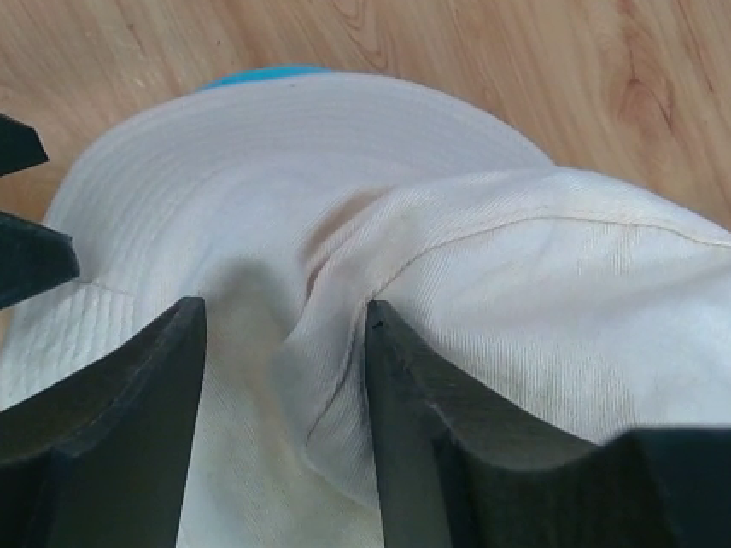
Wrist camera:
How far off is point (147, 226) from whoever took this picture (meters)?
0.178
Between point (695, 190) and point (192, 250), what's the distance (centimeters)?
42.9
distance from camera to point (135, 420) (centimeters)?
9.0
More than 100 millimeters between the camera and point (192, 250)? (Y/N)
Y
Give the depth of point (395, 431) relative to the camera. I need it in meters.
0.103
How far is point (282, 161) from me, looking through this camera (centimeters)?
18.3
